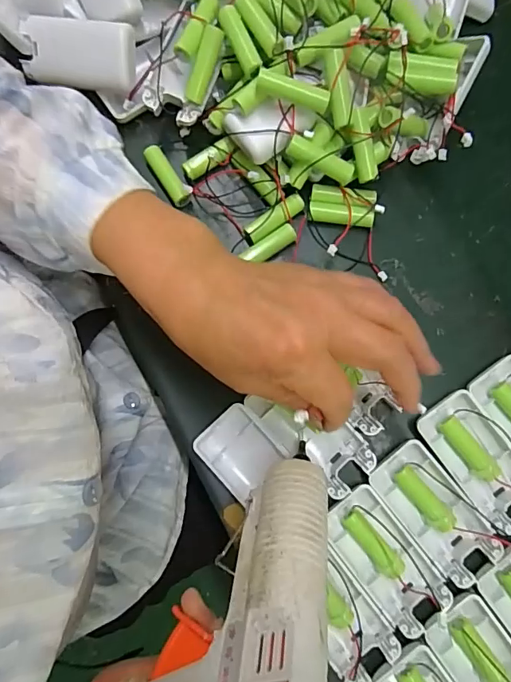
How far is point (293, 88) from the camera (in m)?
0.30
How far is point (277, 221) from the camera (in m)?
0.33
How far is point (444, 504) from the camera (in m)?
0.30
